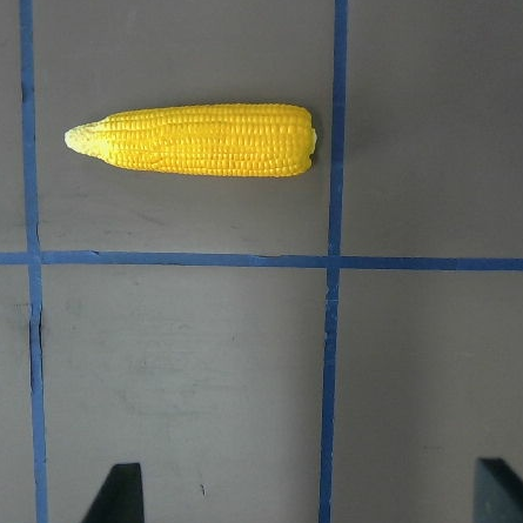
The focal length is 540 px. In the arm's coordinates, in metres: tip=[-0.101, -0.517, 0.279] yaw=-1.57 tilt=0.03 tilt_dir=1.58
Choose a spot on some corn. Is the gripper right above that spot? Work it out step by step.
Corn: at (195, 141)
Spot straight below the gripper: (289, 313)
Offset right in the picture ~ -0.064 m
Offset up in the picture ~ 0.129 m
Picture right, in the arm's axes = (cos(yaw), sin(yaw)) = (cos(-1.57), sin(-1.57)) = (0.001, -1.000)
Picture up, in the arm's axes = (-sin(yaw), cos(yaw)) = (1.000, 0.001)
Move = offset right * picture right + offset up * picture up = -0.064 * (0.001, -1.000) + 0.129 * (1.000, 0.001) = (0.129, 0.064) m
Target = tip + move = (-0.101, -0.517) + (0.129, 0.064) = (0.028, -0.453) m
Length of the move = sqrt(0.129**2 + 0.064**2) = 0.144 m
Lined up (within 0.02 m)? 0.144 >= 0.02, so no
